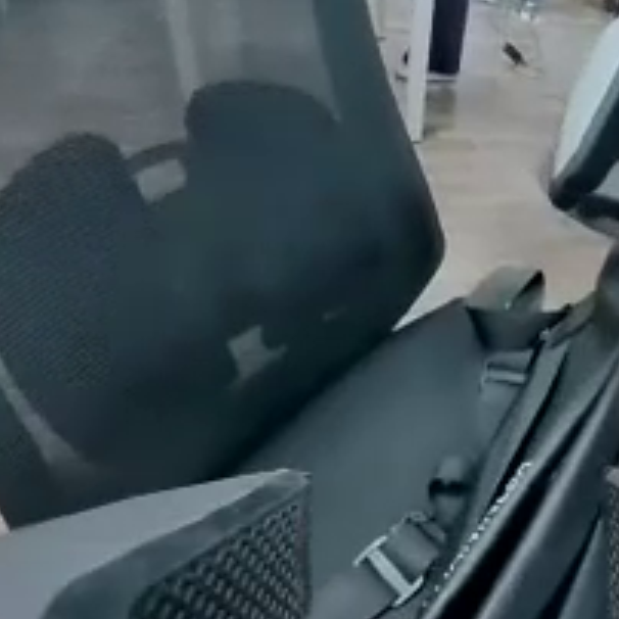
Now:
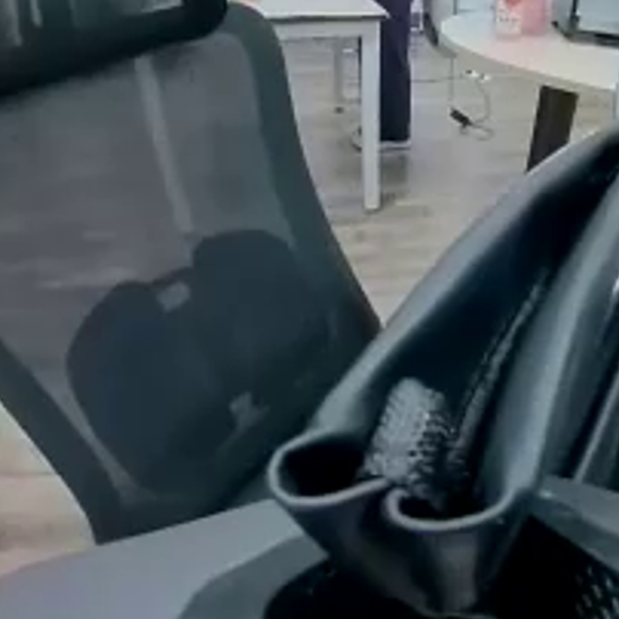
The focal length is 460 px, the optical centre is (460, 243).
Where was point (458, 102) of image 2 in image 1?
[512, 38]
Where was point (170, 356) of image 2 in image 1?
[142, 264]
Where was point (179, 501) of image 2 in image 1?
[149, 481]
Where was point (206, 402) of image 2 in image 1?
[193, 337]
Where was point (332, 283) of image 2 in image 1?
[391, 176]
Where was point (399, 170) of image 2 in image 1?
[445, 102]
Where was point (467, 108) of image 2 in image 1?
[520, 46]
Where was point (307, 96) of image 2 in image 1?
hidden
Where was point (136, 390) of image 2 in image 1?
[84, 312]
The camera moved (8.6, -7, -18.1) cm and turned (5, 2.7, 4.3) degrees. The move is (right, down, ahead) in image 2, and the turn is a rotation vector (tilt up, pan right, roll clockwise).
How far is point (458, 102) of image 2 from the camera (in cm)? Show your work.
Match in image 1: (512, 38)
Lens distortion: too large to triangulate
Estimated depth ≈ 278.6 cm
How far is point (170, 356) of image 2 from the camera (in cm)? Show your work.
Match in image 1: (142, 264)
Lens distortion: too large to triangulate
Estimated depth ≈ 46.3 cm
